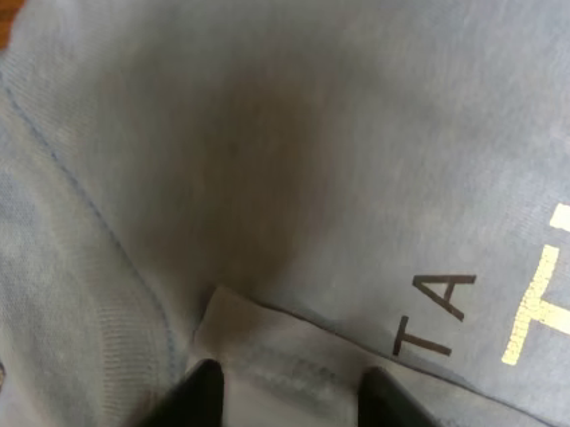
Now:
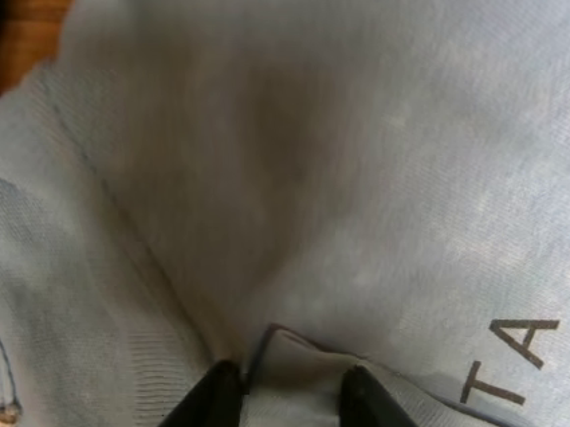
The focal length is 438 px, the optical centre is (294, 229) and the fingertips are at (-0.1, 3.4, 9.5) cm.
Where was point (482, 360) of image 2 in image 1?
[409, 315]
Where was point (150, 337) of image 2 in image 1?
[112, 300]
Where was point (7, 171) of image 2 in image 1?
out of view
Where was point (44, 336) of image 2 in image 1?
[19, 299]
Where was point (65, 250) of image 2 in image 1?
[33, 221]
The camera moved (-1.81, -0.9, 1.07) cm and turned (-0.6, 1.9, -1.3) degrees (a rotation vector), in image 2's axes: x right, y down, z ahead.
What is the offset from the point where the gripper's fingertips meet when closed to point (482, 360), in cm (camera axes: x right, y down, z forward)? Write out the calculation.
In image 1: (409, 315)
Lens distortion: small
With the camera's turn undone = (409, 315) rotated by (0.6, -1.9, 1.3) degrees = (391, 312)
Shift in x = 391 - 482 = -91 px
Pixels from centre = 391 - 294 = 97 px
Depth = (focal length * move right - pixels from centre * move ahead) / shift = (438 * (-1.81) - 97 * 1.07) / (-91) = (-792.78 - 103.79) / (-91) = -896.57 / (-91) = 9.9 cm
Right of the camera = (x - centre x) * depth / focal length = (482 - 294) * 9.9 / 438 = 4.2 cm
Down from the camera = (y - centre y) * depth / focal length = (360 - 229) * 9.9 / 438 = 3.0 cm
Offset = (right, down, depth) - fingertips = (4.2, 3.0, 9.9) - (-0.1, 3.4, 9.5) = (4.3, -0.4, 0.4) cm
Between the fingers? maybe
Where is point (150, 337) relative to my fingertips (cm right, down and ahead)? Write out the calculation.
In image 1: (112, 300)
Lens distortion: small
With the camera's turn undone = (112, 300) rotated by (0.6, -1.9, 1.3) degrees = (93, 292)
Shift in x = 93 - 150 = -57 px
Pixels from centre = 93 - 294 = -201 px
Depth = (focal length * move right - pixels from centre * move ahead) / shift = (438 * (-1.81) - (-201) * 1.07) / (-57) = (-792.78 - (-215.07)) / (-57) = -577.71 / (-57) = 10.1 cm
Right of the camera = (x - centre x) * depth / focal length = (150 - 294) * 10.1 / 438 = -3.3 cm
Down from the camera = (y - centre y) * depth / focal length = (337 - 229) * 10.1 / 438 = 2.5 cm
Offset = (right, down, depth) - fingertips = (-3.3, 2.5, 10.1) - (-0.1, 3.4, 9.5) = (-3.2, -0.9, 0.6) cm
Between the fingers? maybe
